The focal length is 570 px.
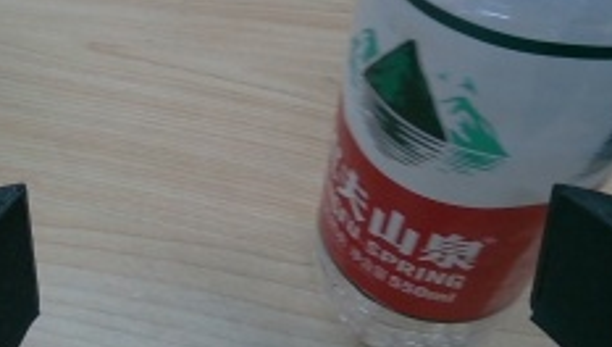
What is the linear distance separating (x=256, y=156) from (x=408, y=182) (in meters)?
0.124

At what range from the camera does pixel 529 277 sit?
0.147m

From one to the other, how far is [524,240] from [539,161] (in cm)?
2.7

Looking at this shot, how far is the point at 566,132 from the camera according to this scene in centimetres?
10.1

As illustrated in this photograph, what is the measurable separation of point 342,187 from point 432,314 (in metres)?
0.042

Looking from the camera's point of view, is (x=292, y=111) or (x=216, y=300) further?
(x=292, y=111)

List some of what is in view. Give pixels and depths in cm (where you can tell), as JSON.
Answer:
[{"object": "green mountain emblem", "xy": [413, 98], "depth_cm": 10.5}, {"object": "clear plastic bottle", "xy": [521, 80]}, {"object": "red label band", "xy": [413, 237]}]

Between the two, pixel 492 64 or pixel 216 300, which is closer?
pixel 492 64

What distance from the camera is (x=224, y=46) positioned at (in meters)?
0.279

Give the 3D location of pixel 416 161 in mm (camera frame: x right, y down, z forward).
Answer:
(21, -2, 114)

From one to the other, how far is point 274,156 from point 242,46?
0.073 metres

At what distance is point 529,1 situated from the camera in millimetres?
91

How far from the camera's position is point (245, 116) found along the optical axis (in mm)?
250

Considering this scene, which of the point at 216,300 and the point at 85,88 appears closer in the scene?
the point at 216,300

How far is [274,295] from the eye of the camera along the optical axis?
7.77 inches

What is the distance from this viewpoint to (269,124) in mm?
248

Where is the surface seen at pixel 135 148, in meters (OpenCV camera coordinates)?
(-0.072, -0.010, 0.232)

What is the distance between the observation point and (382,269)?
0.478 feet
